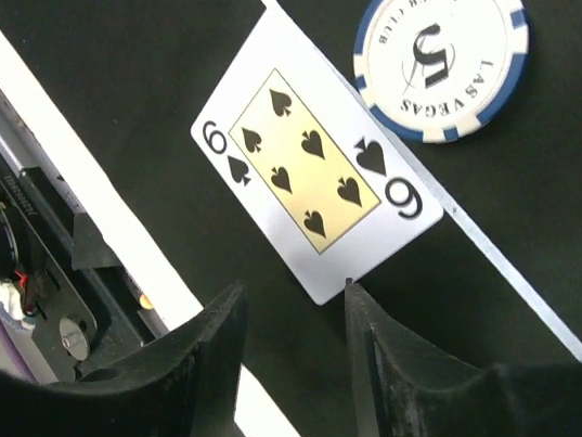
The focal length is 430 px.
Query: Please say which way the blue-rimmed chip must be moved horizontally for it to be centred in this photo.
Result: left
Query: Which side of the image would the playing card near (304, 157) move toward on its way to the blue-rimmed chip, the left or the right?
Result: right
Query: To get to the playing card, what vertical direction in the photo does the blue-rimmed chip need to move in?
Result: down
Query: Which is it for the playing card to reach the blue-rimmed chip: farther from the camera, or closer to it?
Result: closer
